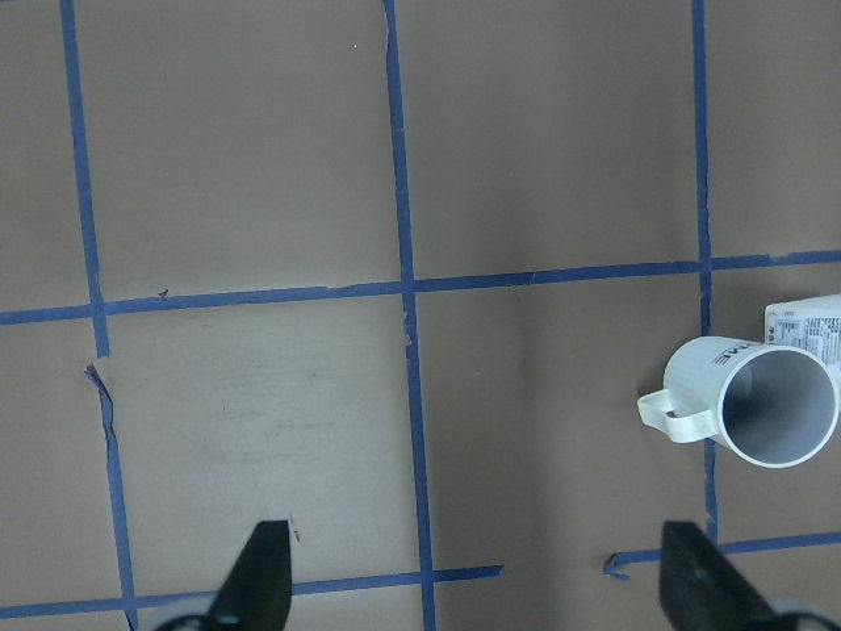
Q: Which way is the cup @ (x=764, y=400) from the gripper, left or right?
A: Right
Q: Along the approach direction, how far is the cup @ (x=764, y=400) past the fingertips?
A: About 307 millimetres
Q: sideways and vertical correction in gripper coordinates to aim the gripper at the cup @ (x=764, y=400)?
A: Right 246 millimetres, down 40 millimetres
